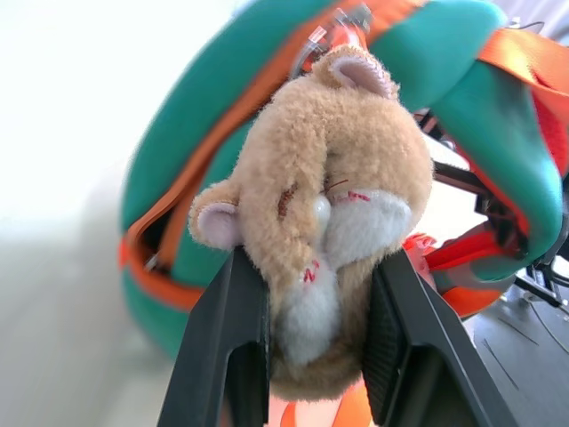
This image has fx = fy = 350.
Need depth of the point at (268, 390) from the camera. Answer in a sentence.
It's 6.7 cm away.
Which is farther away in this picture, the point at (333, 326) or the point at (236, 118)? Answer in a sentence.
The farther one is the point at (236, 118).
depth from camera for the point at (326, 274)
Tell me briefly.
Maybe 7.1 cm.
